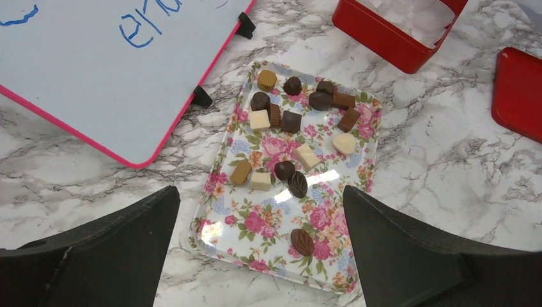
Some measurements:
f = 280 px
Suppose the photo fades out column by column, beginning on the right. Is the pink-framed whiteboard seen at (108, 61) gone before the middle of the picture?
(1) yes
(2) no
2
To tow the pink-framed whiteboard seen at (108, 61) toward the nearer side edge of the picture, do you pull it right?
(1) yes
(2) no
2
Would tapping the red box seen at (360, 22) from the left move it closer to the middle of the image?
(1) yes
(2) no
2
